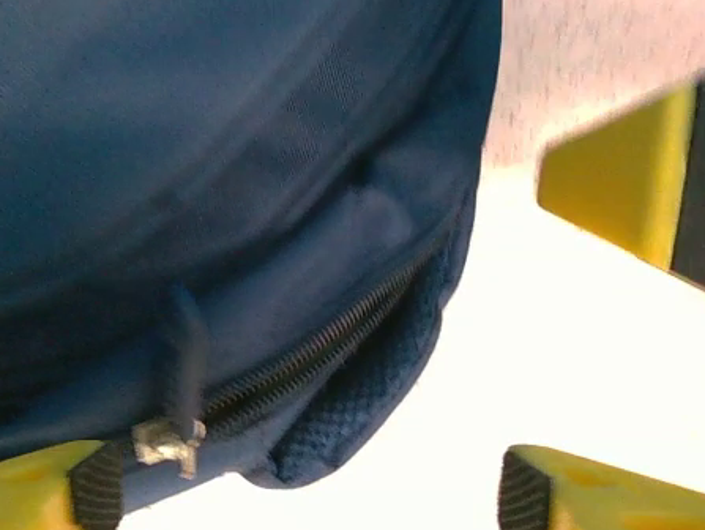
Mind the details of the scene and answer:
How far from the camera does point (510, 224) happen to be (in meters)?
0.290

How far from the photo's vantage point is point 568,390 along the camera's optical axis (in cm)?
30.0

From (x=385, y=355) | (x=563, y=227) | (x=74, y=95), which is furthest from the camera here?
(x=563, y=227)

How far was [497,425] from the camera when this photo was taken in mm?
269

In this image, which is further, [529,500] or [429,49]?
[429,49]

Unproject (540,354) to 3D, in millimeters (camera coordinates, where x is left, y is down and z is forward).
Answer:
(-85, 41, 291)

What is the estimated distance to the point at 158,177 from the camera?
11.6 cm

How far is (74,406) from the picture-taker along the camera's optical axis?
114mm

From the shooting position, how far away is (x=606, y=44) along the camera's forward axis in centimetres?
35.9

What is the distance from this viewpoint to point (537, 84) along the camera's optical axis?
31.5 centimetres

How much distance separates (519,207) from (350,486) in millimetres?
151

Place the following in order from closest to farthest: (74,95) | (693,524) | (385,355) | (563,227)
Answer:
(693,524) → (74,95) → (385,355) → (563,227)

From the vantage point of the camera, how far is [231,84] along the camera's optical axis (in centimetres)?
12.5

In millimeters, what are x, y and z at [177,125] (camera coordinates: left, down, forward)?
(35, -28, 118)

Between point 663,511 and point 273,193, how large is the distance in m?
0.094

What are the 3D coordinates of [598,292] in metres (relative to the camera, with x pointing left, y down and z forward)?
(-0.124, 0.014, 0.324)

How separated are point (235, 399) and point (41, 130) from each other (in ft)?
0.229

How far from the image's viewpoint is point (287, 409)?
14.9 centimetres

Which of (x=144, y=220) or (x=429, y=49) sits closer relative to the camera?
(x=144, y=220)

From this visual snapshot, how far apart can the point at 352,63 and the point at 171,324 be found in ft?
0.255

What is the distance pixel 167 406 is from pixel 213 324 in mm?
19

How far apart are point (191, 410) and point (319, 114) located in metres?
0.073

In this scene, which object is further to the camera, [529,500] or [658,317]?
[658,317]
